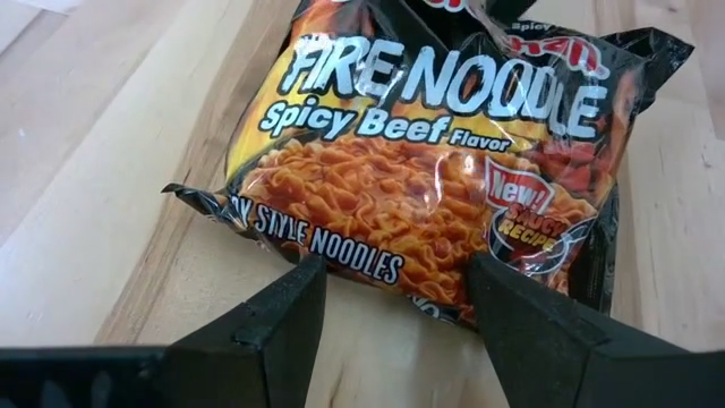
Is 0.7 in more than the distance from the fingertips to the packet seen at 426,149? Yes or no? no
